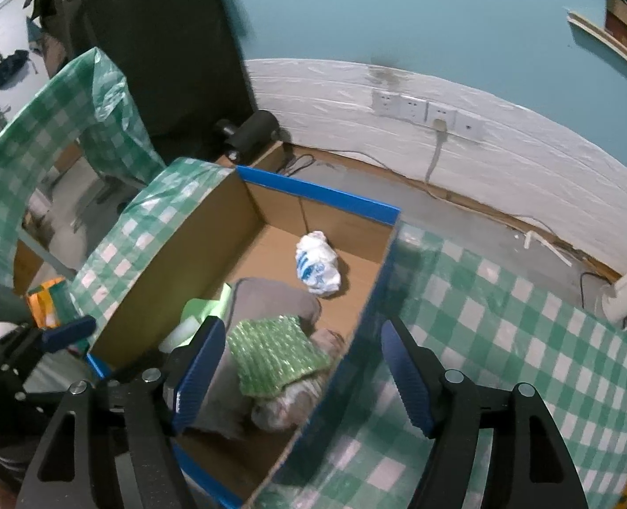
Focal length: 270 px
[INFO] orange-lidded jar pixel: Not in the image.
[INFO] the surface at (497,99) distance from lens (inches): 19.8
[INFO] pixel of the bubble wrap: (275,355)
[INFO] greater camera distance (the surface at (373,445), the surface at (305,143)): surface at (305,143)
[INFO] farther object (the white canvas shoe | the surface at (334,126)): Not in this picture.
